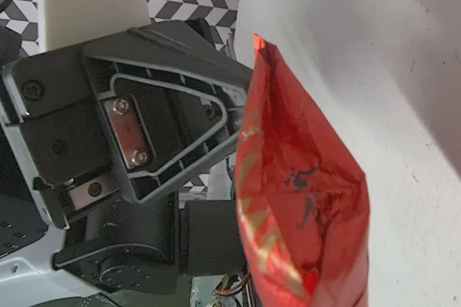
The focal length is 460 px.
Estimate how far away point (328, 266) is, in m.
0.096
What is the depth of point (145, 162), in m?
0.182
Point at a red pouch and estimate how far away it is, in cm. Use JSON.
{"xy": [300, 182], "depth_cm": 10.9}
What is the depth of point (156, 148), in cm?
18.2
